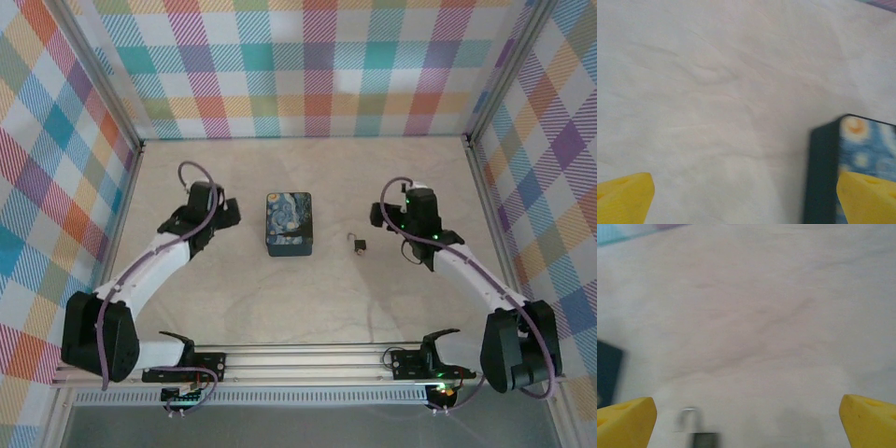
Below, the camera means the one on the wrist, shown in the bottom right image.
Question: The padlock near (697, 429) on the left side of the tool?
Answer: yes

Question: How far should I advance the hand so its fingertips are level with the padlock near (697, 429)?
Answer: 83 mm

